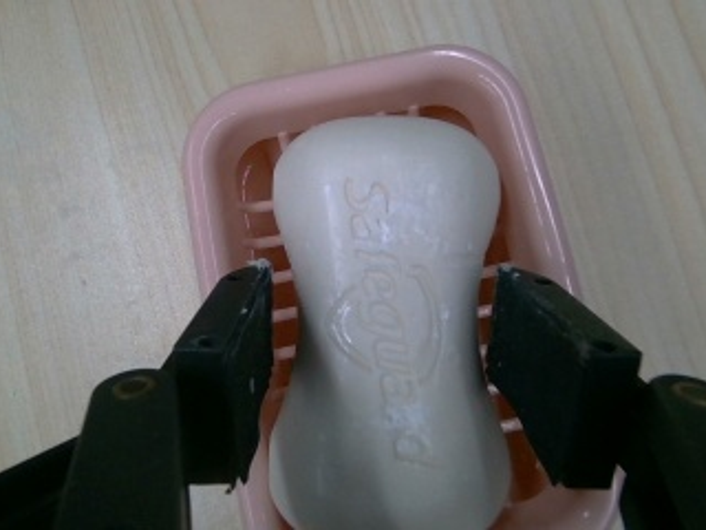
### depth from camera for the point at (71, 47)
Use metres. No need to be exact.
~0.15 metres

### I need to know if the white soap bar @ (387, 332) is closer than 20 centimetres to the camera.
yes

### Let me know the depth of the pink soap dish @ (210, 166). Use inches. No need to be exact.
~4 inches

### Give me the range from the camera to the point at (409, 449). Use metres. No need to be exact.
~0.08 metres

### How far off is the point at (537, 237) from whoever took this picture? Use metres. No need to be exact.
~0.11 metres

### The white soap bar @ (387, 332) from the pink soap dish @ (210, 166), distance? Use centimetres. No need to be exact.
~6 centimetres

